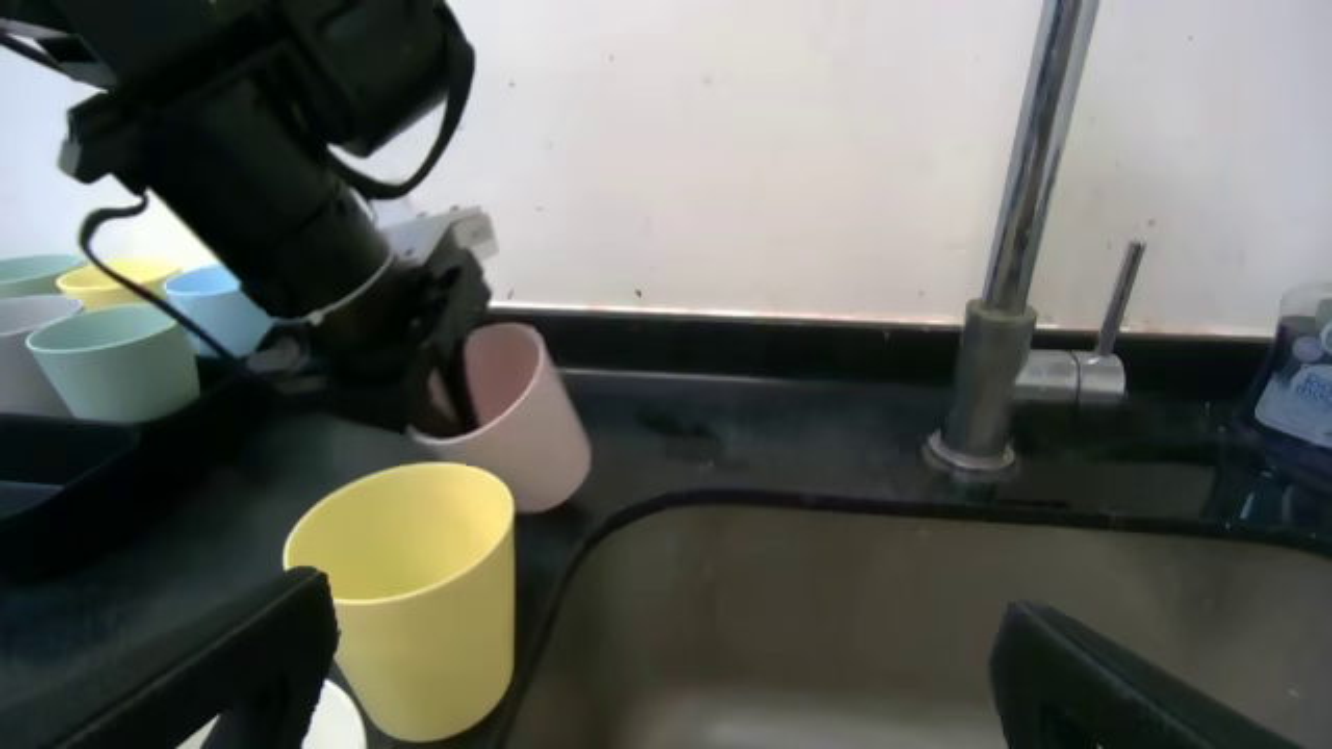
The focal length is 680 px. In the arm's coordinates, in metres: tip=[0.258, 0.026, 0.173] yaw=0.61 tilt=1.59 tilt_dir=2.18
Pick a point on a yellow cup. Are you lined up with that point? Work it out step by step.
Yellow cup: at (404, 537)
Where the gripper would land if lowered vertically: below the picture
Error right in the picture ≈ -0.111 m
Error up in the picture ≈ 0.143 m
Picture right, in the arm's axes = (cos(yaw), sin(yaw)) = (cos(0.61), sin(0.61)) = (0.820, 0.573)
Picture up, in the arm's axes = (-sin(yaw), cos(yaw)) = (-0.573, 0.820)
Move = error right × picture right + error up × picture up = -0.111 × (0.820, 0.573) + 0.143 × (-0.573, 0.820) = (-0.173, 0.054) m
Goal = tip + move = (0.258, 0.026) + (-0.173, 0.054) = (0.085, 0.080) m
Length of the move = √((-0.173)² + 0.054²) = 0.181 m
Lined up (within 0.02 m)? 0.181 ≥ 0.02, so no
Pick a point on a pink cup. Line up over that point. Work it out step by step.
Pink cup: at (529, 446)
Where the gripper would land if lowered vertically: below the picture
Error right in the picture ≈ -0.067 m
Error up in the picture ≈ 0.190 m
Picture right, in the arm's axes = (cos(yaw), sin(yaw)) = (cos(0.61), sin(0.61)) = (0.820, 0.573)
Picture up, in the arm's axes = (-sin(yaw), cos(yaw)) = (-0.573, 0.820)
Move = error right × picture right + error up × picture up = -0.067 × (0.820, 0.573) + 0.190 × (-0.573, 0.820) = (-0.164, 0.117) m
Goal = tip + move = (0.258, 0.026) + (-0.164, 0.117) = (0.094, 0.143) m
Length of the move = √((-0.164)² + 0.117²) = 0.201 m
Lined up before the move (within 0.02 m)? 0.201 ≥ 0.02, so no
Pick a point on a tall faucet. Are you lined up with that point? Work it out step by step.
Tall faucet: at (968, 444)
Where the gripper would land if lowered vertically: below the picture
Error right in the picture ≈ 0.169 m
Error up in the picture ≈ 0.271 m
Picture right, in the arm's axes = (cos(yaw), sin(yaw)) = (cos(0.61), sin(0.61)) = (0.820, 0.573)
Picture up, in the arm's axes = (-sin(yaw), cos(yaw)) = (-0.573, 0.820)
Move = error right × picture right + error up × picture up = 0.169 × (0.820, 0.573) + 0.271 × (-0.573, 0.820) = (-0.017, 0.319) m
Goal = tip + move = (0.258, 0.026) + (-0.017, 0.319) = (0.241, 0.345) m
Length of the move = √((-0.017)² + 0.319²) = 0.319 m
Lined up (within 0.02 m)? 0.319 ≥ 0.02, so no
